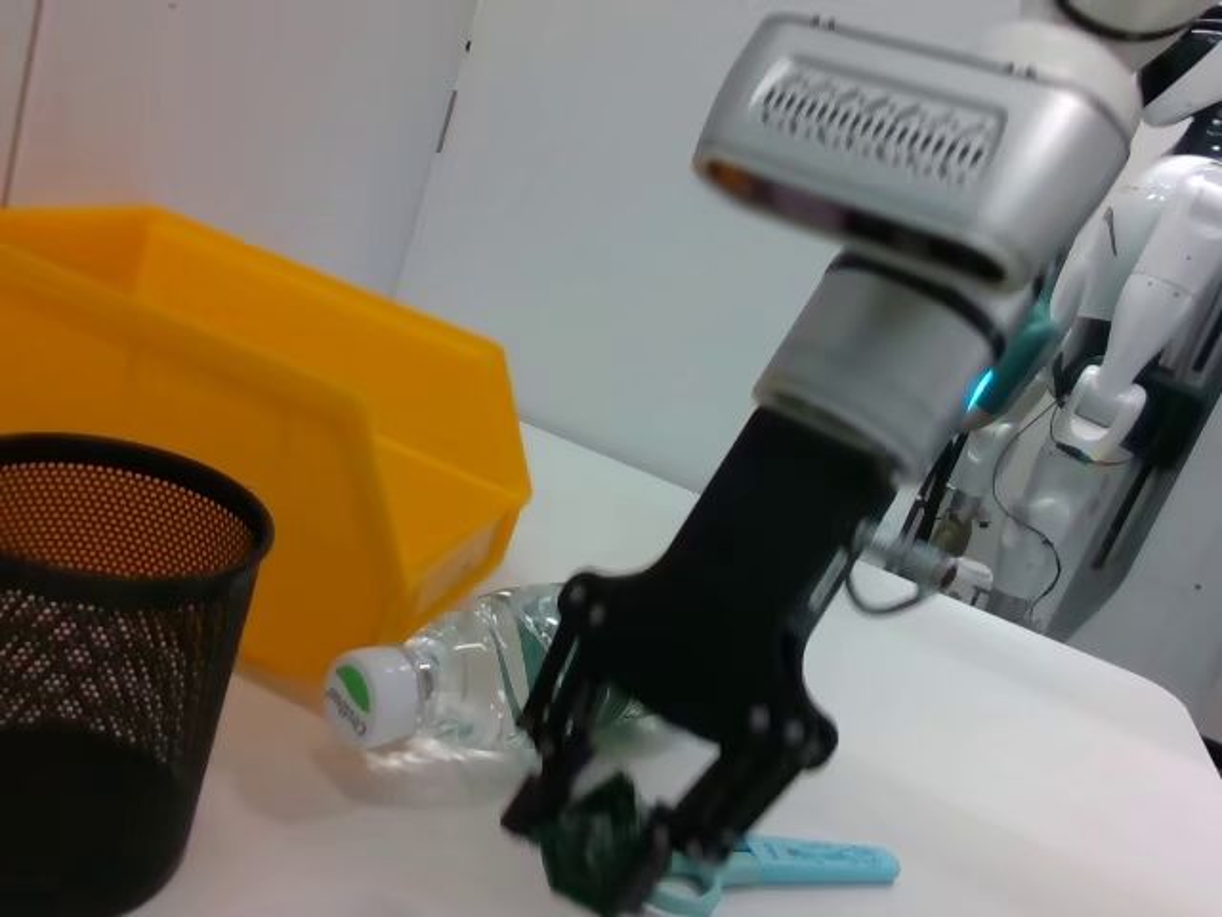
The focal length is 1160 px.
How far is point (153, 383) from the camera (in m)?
0.413
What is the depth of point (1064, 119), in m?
0.276
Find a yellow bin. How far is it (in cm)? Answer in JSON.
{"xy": [159, 333], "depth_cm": 40.6}
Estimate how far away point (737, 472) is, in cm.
32.8
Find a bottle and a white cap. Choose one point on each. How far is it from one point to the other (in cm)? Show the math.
Bottle: pixel (440, 696), depth ≈ 39.7 cm
White cap: pixel (371, 696), depth ≈ 37.6 cm
Gap across the image ≈ 2.0 cm
Depth gap = 39.7 - 37.6 = 2.1 cm
Straight-line distance = √(gap across the image² + depth gap²) = √(2.0² + 2.1²) = 2.9 cm
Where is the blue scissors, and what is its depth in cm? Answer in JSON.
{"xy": [766, 860], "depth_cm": 41.5}
